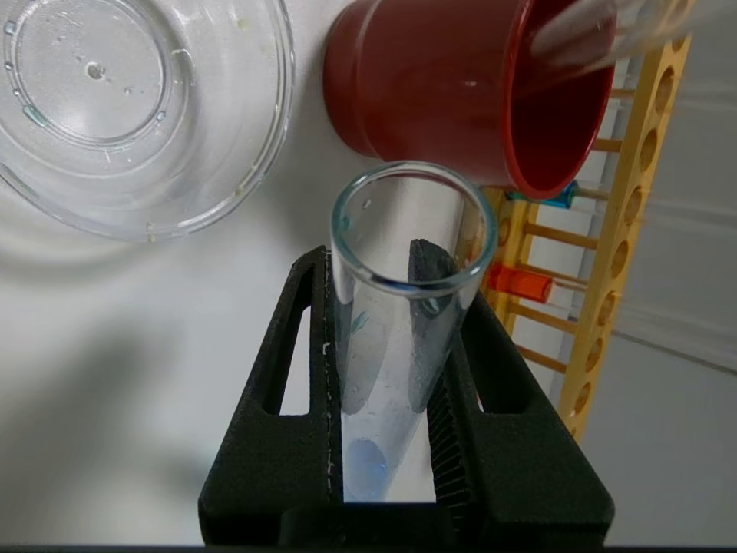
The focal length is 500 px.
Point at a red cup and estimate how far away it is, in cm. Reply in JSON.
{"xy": [431, 67], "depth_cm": 16.4}
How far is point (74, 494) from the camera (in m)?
0.18
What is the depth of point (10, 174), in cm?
14.1
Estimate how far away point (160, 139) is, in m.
0.17
